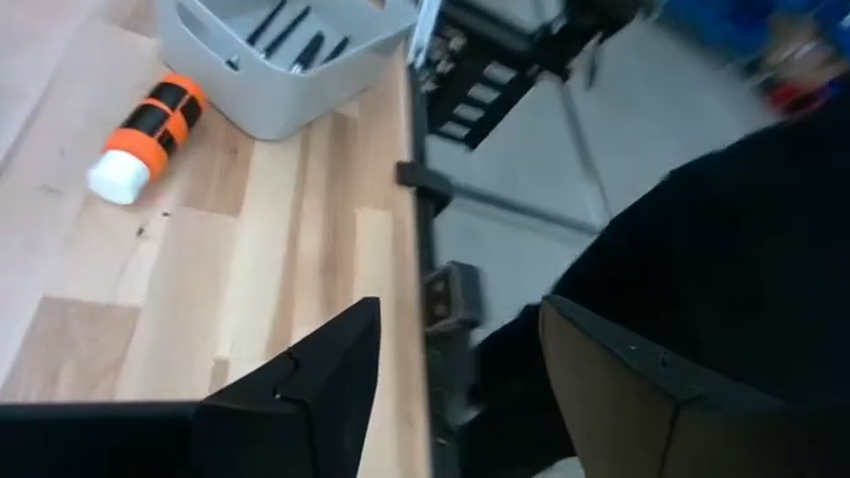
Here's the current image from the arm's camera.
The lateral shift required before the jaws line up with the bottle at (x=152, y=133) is 18.9cm left.
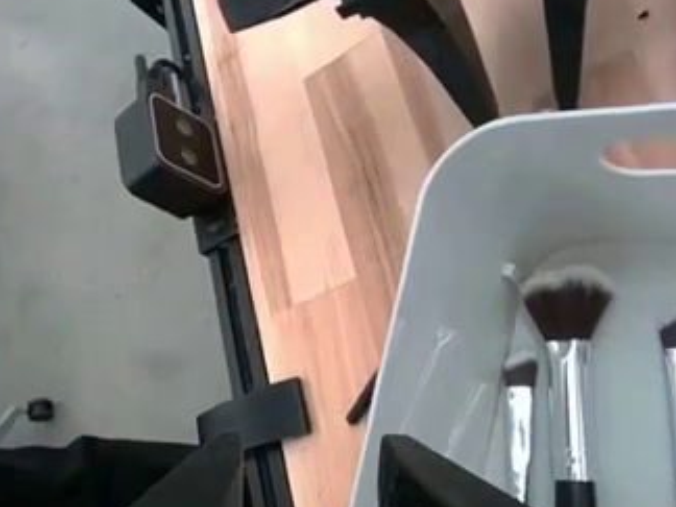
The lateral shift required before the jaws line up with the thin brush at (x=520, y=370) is 8.5cm right.
